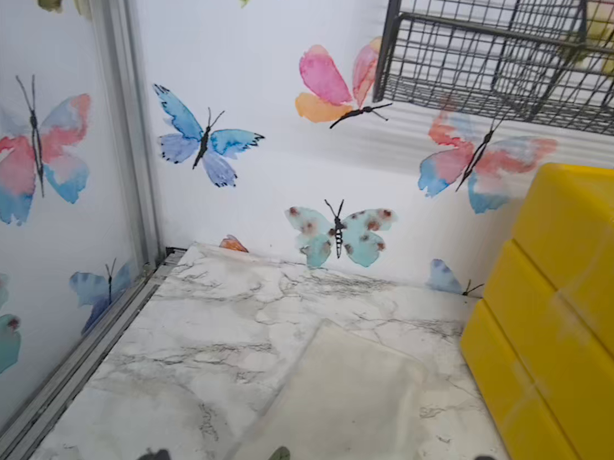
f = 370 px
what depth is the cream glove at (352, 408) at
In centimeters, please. 35.4 cm
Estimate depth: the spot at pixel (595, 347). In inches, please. 10.0 in
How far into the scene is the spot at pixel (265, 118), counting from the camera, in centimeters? 45.7 cm
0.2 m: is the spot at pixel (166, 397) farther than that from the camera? yes
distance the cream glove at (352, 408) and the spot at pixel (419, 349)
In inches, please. 5.0 in
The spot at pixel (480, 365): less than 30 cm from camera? no
